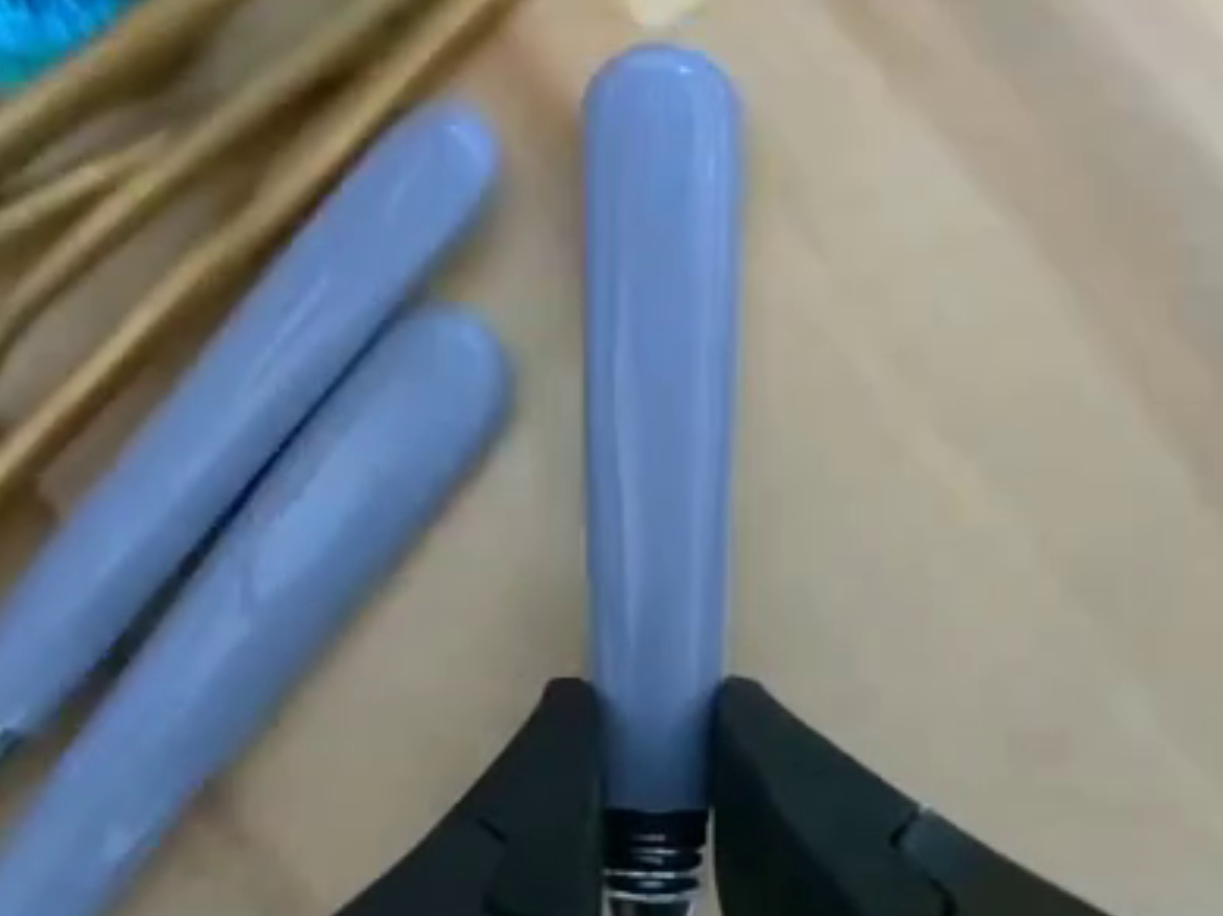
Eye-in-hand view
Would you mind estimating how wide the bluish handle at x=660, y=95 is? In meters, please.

0.014m

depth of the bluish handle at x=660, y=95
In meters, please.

0.103m

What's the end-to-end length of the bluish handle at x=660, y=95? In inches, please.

3.0in

